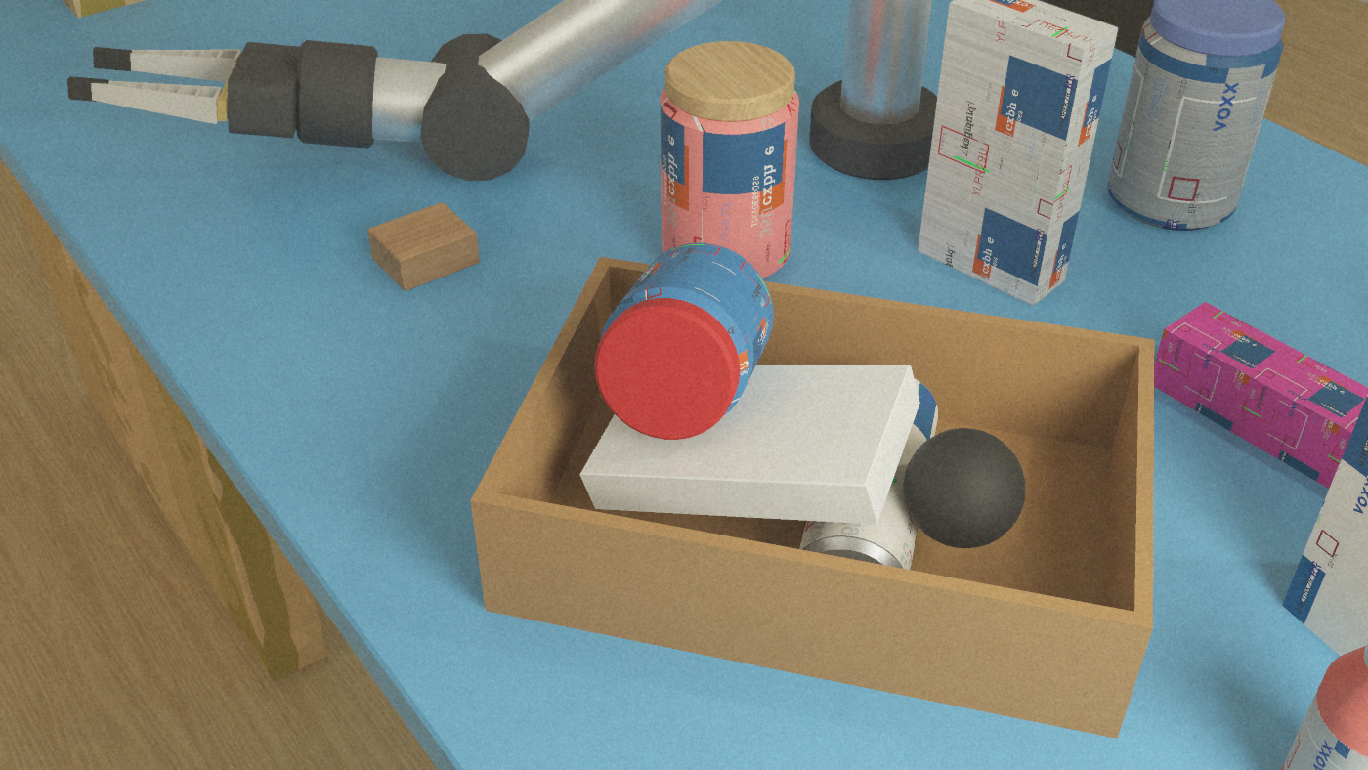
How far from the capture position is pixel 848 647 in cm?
63.8

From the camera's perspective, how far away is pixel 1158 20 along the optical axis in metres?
0.880

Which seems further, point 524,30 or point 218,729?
point 218,729

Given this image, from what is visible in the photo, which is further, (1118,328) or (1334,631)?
(1118,328)

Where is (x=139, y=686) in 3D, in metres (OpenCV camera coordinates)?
(-0.679, 0.376, 1.761)

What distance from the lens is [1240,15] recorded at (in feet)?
2.863

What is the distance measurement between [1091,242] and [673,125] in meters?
0.299

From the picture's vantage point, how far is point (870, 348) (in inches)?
30.41

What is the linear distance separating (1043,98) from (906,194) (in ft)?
0.615

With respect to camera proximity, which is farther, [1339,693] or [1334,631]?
[1334,631]

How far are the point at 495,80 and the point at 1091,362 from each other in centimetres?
44.7

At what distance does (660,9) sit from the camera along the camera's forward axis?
3.028 feet

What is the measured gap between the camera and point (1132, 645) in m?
0.592

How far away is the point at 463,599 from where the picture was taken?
694mm

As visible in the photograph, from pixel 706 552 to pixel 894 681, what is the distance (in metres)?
0.108

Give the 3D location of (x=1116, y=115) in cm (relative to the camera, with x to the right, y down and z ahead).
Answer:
(32.6, -20.3, 106.4)

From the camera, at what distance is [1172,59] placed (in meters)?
0.874
